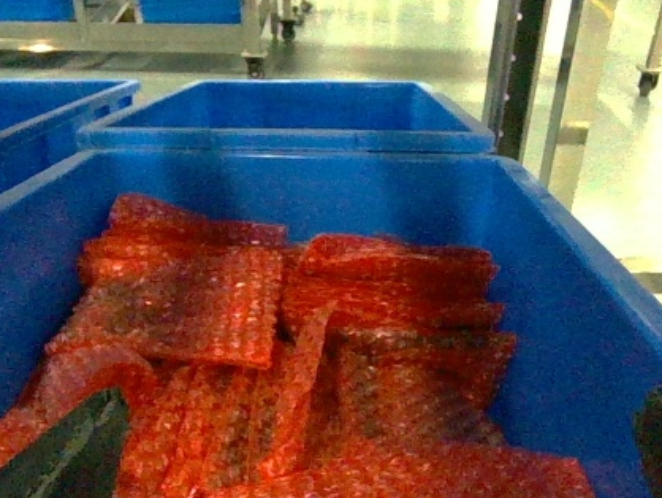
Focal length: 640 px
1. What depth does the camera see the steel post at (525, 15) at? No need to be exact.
74 cm.
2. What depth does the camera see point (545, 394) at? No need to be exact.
35 cm.
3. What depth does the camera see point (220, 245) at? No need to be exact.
49 cm.
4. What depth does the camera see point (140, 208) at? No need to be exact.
49 cm.
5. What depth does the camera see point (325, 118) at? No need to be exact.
96 cm.
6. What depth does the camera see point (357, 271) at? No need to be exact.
44 cm.
